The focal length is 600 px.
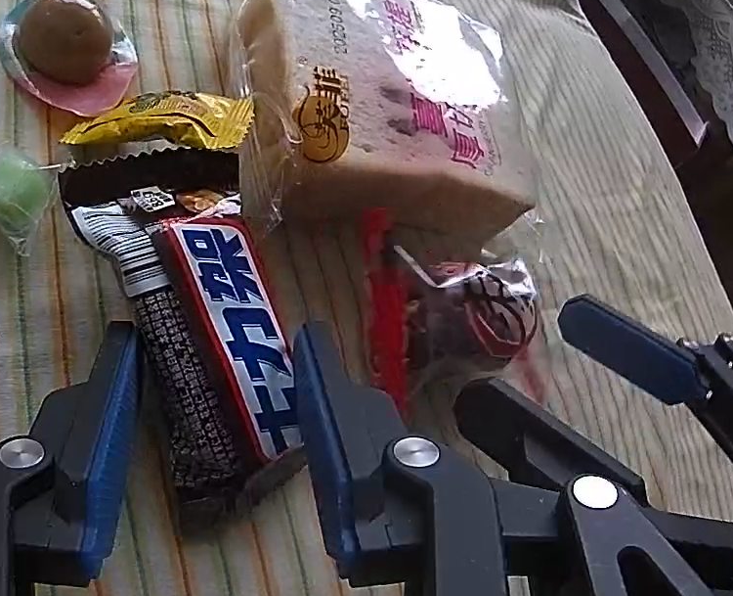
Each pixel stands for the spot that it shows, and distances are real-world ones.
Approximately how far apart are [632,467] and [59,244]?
0.227 metres

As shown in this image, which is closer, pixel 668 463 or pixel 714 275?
pixel 668 463

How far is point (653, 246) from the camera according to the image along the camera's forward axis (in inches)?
12.26

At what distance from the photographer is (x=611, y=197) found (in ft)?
1.010

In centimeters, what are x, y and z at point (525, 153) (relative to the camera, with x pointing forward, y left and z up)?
(20.6, -5.8, 4.9)

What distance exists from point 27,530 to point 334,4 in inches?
5.78

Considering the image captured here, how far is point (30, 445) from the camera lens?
0.251 ft

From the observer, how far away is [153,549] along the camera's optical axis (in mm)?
114

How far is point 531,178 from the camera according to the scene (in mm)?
204

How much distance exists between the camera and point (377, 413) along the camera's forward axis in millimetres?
97

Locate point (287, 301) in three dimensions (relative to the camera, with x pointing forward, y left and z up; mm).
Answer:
(160, 21, -1)

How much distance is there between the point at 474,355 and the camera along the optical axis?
0.155 metres

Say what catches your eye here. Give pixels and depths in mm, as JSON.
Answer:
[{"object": "yellow packet", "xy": [167, 126], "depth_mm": 127}, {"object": "brown chocolate bar", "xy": [221, 346], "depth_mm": 111}, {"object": "brown jelly cup", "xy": [64, 38], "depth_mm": 130}]

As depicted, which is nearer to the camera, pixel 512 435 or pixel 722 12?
pixel 512 435

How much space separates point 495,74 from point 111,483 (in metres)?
0.184

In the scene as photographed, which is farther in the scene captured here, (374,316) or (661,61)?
(661,61)

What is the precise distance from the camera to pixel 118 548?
0.360ft

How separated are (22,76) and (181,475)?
0.109 meters
